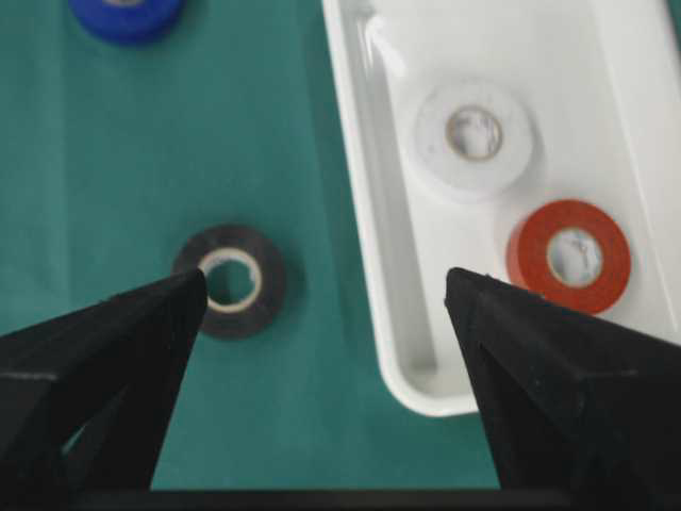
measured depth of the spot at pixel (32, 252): 16.2 in
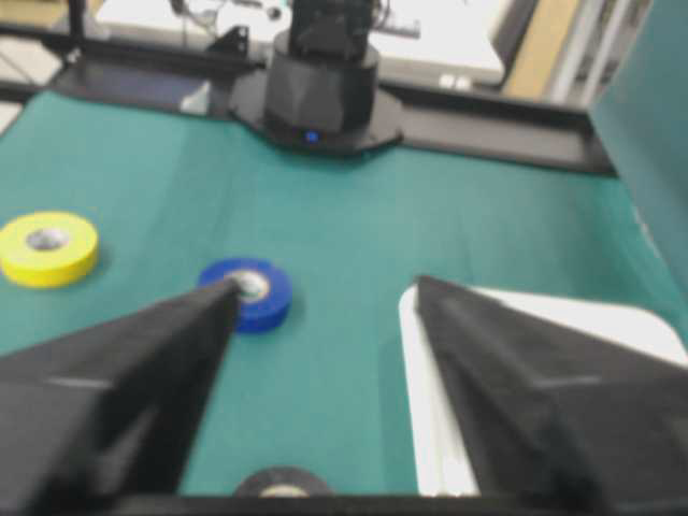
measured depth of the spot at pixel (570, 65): 102.5 in
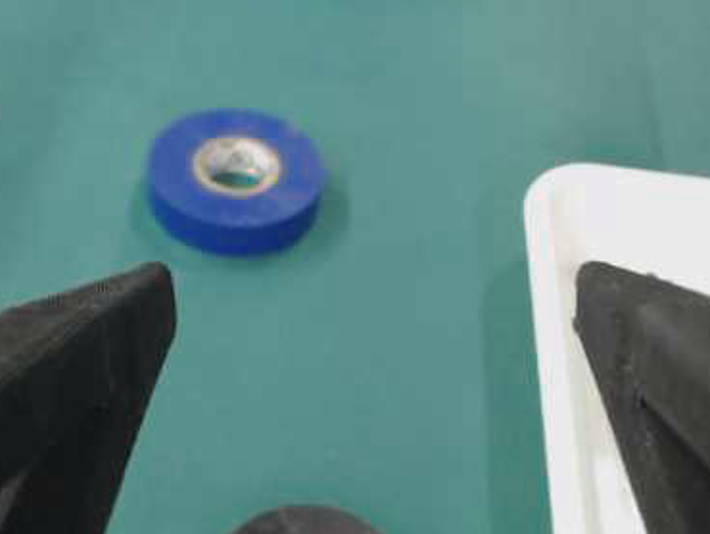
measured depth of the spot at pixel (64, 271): 19.2 in
